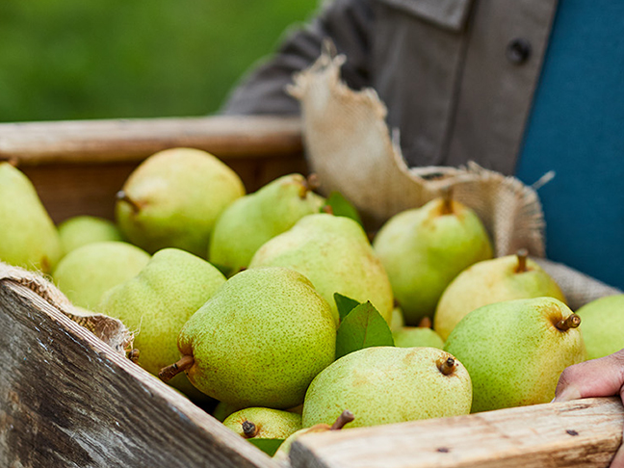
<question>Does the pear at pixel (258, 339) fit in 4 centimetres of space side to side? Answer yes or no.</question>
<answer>no</answer>
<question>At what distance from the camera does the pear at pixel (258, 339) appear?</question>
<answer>68.0 centimetres</answer>
